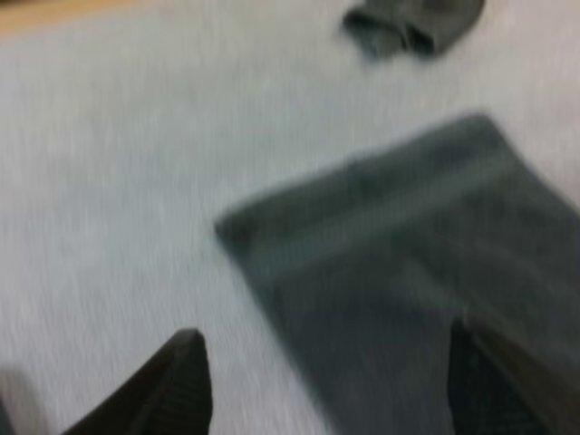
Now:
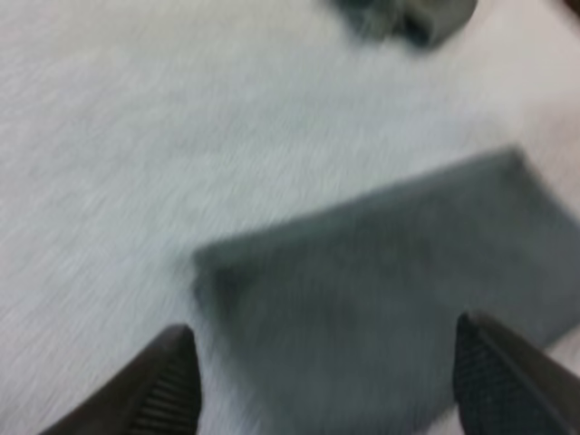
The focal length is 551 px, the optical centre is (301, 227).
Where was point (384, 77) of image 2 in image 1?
[392, 89]
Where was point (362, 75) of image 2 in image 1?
[373, 90]
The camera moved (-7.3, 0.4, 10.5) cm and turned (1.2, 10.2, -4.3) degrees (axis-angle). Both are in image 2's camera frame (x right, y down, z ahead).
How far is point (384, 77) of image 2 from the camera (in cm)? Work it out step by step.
Same point in image 1: (392, 89)
Lens distortion: small
Without the rotation = (392, 89) rotated by (-1.2, -10.2, 4.3) degrees = (302, 107)
Parallax in x = 302 − 384 = -82 px
Pixels from centre = 302 − 301 = 1 px
Depth = (focal length × move right − pixels from centre × move ahead) ÷ parallax = (551 × (-7.3) − 1 × 10.5) ÷ (-82) = (-4022.3 − 10.5) ÷ (-82) = -4032.8 ÷ (-82) = 49.2 cm
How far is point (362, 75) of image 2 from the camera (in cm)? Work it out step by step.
Same point in image 1: (373, 90)
Lens distortion: small
Without the rotation = (373, 90) rotated by (-1.2, -10.2, 4.3) degrees = (284, 105)
Parallax in x = 284 − 362 = -78 px
Pixels from centre = 284 − 301 = -17 px
Depth = (focal length × move right − pixels from centre × move ahead) ÷ parallax = (551 × (-7.3) − (-17) × 10.5) ÷ (-78) = (-4022.3 − (-178.5)) ÷ (-78) = -3843.8 ÷ (-78) = 49.3 cm
